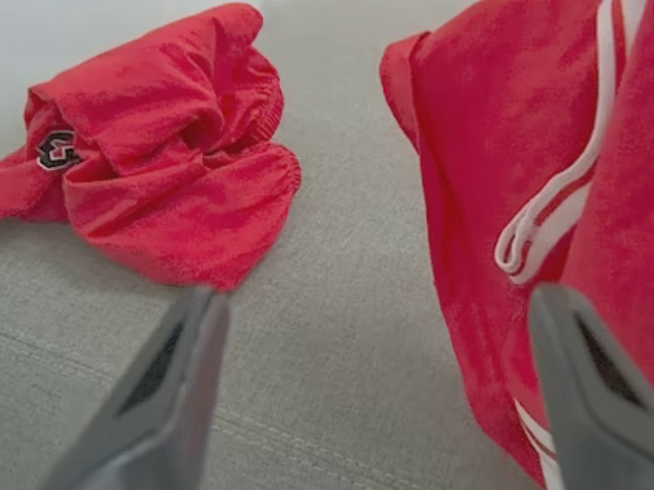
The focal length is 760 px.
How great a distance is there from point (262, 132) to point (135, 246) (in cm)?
11.6

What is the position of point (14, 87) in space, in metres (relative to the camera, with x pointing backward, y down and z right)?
(-0.708, -0.146, -0.287)

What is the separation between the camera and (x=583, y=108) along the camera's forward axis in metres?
0.247

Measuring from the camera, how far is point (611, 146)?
0.692ft

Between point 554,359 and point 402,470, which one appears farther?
point 402,470

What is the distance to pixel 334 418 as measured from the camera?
35.2cm

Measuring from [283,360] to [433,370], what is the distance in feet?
0.241

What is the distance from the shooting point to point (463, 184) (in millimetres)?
284

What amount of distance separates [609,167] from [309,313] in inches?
8.16

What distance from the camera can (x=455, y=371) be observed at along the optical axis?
37.0 centimetres

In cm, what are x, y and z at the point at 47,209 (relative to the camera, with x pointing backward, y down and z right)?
(-41.8, -1.9, -15.2)

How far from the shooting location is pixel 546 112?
0.841 feet

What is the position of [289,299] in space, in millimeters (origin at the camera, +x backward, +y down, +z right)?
(-395, 28, -19)

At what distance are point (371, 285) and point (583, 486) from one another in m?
0.323

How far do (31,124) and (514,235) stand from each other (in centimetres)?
28.2

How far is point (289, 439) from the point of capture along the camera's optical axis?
0.348 metres

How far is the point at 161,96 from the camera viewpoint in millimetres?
398

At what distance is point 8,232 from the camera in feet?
1.382

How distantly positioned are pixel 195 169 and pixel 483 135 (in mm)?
177
